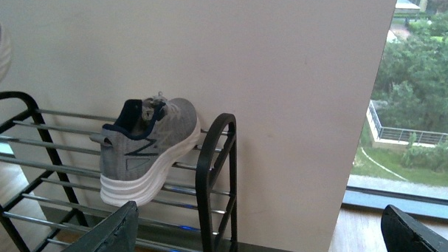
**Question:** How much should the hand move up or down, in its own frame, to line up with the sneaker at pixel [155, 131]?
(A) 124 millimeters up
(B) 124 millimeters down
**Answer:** (B) 124 millimeters down

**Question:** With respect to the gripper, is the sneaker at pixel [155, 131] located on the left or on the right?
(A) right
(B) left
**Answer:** (B) left

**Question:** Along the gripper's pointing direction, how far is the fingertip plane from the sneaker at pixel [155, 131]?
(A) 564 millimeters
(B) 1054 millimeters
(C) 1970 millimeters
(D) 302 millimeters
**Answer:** (D) 302 millimeters

